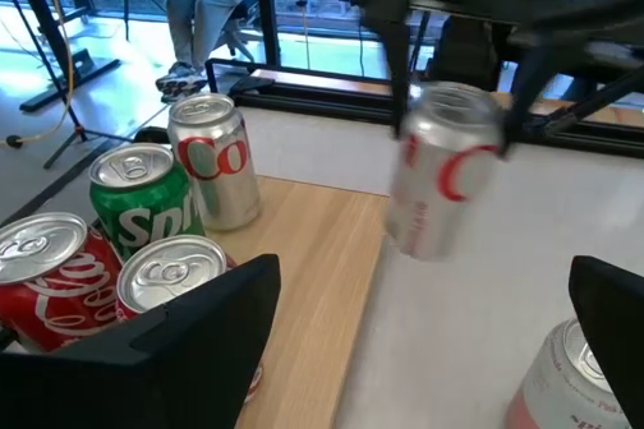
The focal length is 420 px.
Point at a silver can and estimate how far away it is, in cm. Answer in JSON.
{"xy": [206, 127], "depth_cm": 33.8}
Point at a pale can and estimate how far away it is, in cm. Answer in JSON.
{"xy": [183, 261], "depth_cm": 21.9}
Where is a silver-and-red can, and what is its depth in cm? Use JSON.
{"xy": [44, 264], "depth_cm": 21.3}
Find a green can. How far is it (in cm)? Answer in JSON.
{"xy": [143, 203], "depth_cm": 27.2}
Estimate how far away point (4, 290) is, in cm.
20.7
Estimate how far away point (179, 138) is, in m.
0.339
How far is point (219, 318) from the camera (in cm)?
7.6
